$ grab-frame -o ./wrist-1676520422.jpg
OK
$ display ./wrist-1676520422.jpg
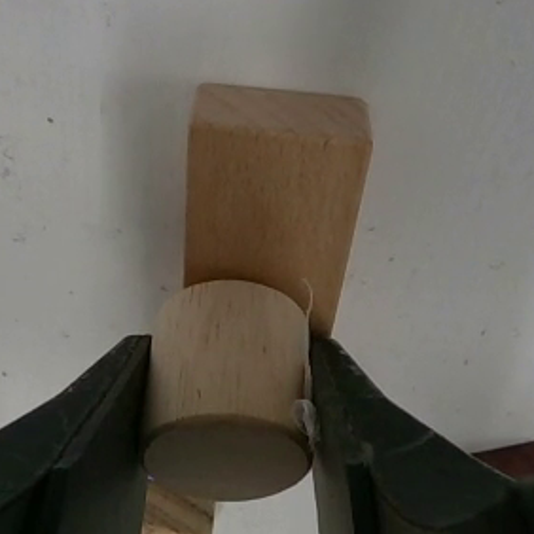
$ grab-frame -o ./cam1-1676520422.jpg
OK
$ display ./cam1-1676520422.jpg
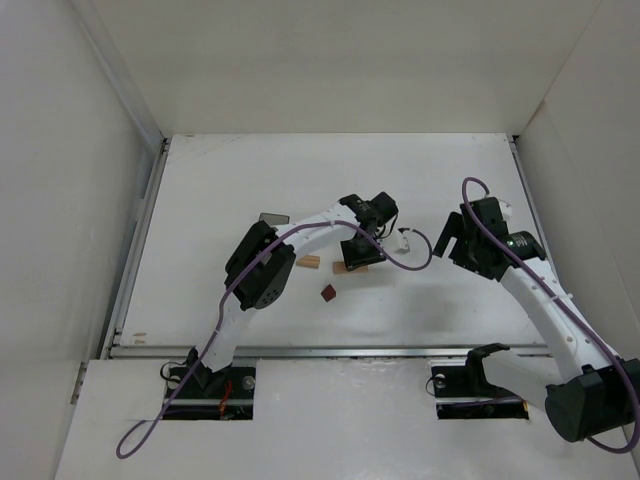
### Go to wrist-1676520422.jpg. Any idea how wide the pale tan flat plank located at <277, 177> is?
0.030 m

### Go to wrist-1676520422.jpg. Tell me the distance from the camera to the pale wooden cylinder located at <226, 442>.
0.122 m

